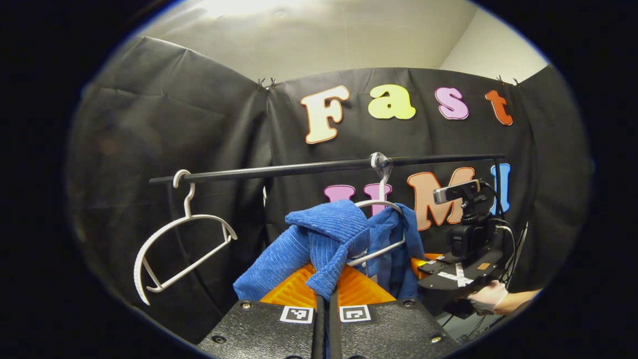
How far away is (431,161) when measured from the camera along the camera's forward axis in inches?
11.44

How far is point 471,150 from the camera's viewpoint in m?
0.579

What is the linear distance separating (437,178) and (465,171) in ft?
0.465

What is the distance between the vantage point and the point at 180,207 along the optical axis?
0.430 metres

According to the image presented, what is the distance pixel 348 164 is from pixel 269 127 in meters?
0.817

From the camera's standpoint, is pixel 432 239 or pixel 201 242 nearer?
pixel 201 242

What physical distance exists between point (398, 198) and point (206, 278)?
2.745ft

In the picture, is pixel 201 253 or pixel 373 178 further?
pixel 373 178

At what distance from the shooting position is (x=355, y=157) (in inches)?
30.26

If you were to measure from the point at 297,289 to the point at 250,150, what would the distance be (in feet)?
2.687

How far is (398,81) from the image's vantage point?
2.363 feet

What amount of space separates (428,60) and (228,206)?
7.876 ft

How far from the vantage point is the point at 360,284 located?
92 mm

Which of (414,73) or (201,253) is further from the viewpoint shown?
(414,73)

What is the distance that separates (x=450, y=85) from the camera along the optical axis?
62.0 cm

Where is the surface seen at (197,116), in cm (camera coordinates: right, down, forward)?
(-47.5, -27.5, 52.2)

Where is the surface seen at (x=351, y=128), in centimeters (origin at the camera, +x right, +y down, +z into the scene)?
(15.0, -27.4, 78.5)

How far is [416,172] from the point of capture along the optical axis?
2.127 feet

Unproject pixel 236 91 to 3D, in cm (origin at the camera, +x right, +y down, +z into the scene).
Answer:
(-43.2, -51.0, 73.5)

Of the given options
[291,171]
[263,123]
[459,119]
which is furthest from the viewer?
[263,123]

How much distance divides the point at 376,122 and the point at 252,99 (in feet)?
2.252

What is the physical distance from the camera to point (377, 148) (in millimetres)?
735

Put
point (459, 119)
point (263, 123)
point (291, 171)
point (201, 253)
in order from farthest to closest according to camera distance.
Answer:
point (263, 123) > point (459, 119) > point (201, 253) > point (291, 171)
